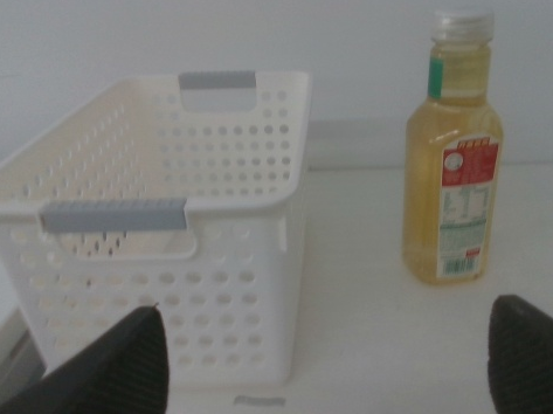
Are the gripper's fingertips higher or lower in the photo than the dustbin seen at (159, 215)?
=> In the photo, the gripper's fingertips appear lower than the dustbin seen at (159, 215).
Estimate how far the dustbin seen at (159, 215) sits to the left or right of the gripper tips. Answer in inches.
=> Probably 3.0 in left.
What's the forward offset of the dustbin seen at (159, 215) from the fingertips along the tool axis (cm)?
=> 13.3 cm more.
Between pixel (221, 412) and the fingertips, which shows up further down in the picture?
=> Pixel (221, 412) is further down in the picture.
